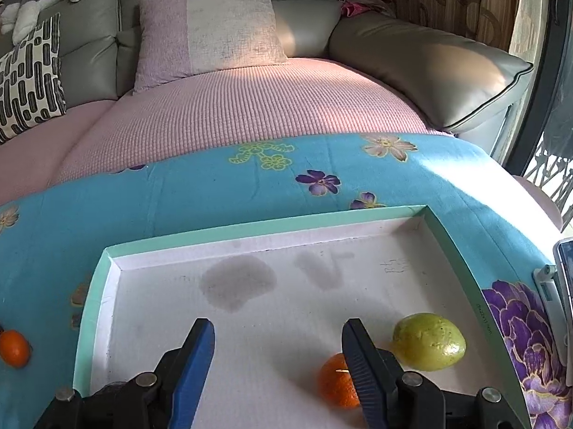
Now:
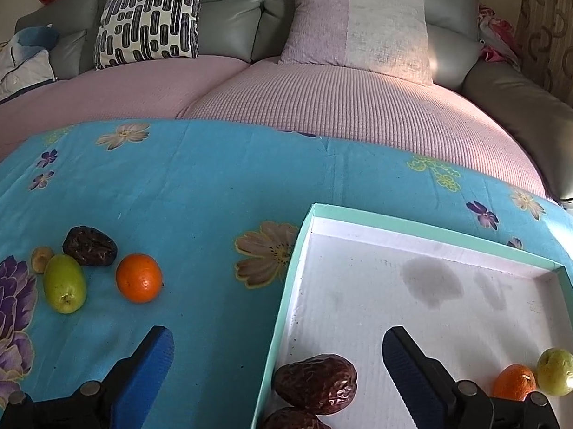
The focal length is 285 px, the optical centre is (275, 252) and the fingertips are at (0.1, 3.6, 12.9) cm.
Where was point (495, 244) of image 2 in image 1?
[314, 216]
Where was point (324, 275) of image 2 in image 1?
[129, 308]
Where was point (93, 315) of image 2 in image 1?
out of view
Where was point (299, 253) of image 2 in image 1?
[99, 297]
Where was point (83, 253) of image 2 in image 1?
out of view
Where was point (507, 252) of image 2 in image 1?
[335, 218]
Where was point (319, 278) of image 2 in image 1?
[125, 312]
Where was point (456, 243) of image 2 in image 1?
[258, 233]
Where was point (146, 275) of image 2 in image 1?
[15, 346]
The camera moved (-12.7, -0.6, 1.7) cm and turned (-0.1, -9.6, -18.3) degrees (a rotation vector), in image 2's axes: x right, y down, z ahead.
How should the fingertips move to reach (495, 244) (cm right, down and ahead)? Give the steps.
Match in image 1: (314, 216)
Lens distortion: too large to triangulate
Depth by eye ~ 20.0 cm
Right of the camera ~ 19.6 cm
Down from the camera ~ -0.7 cm
Offset = (right, down, depth) - fingertips = (19.6, -0.7, 20.0) - (0.1, 3.6, 12.9) = (19.5, -4.3, 7.1) cm
Is that point where the fingertips would close? no
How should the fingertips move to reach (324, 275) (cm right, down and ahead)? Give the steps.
Match in image 1: (129, 308)
Lens distortion: too large to triangulate
Depth by eye ~ 20.8 cm
Right of the camera = (x - centre x) * depth / focal length = (324 - 275) * 20.8 / 285 = 3.6 cm
Down from the camera = (y - centre y) * depth / focal length = (275 - 252) * 20.8 / 285 = 1.7 cm
Offset = (right, down, depth) - fingertips = (3.6, 1.7, 20.8) - (0.1, 3.6, 12.9) = (3.5, -1.9, 7.9) cm
Is that point where the fingertips would close? no
